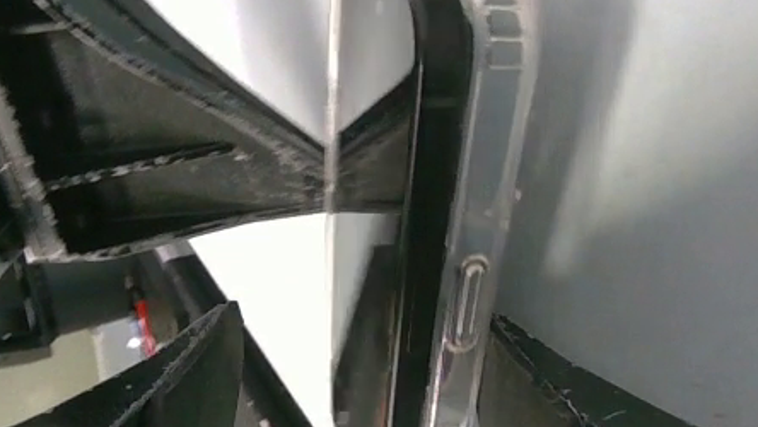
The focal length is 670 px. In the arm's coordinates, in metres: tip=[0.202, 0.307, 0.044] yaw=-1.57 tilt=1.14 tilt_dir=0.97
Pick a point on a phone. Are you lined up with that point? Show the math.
Phone: pixel (431, 74)
Spot straight below the gripper: (453, 290)
Gap right in the picture ≈ 0.035 m, ignoring height (the point only appears left of the landing spot because of the viewpoint)
Gap up in the picture ≈ 0.056 m
Picture right, in the arm's axes = (cos(yaw), sin(yaw)) = (cos(-1.57), sin(-1.57)) = (0.001, -1.000)
Picture up, in the arm's axes = (-sin(yaw), cos(yaw)) = (1.000, 0.001)
Move = gap right · picture right + gap up · picture up = 0.035 · (0.001, -1.000) + 0.056 · (1.000, 0.001) = (0.056, -0.035) m
Target = tip + move = (0.202, 0.307) + (0.056, -0.035) = (0.258, 0.272) m
Distance to move = √(0.056² + (-0.035)²) = 0.066 m
Lined up (within 0.02 m)? 0.066 ≥ 0.02, so no
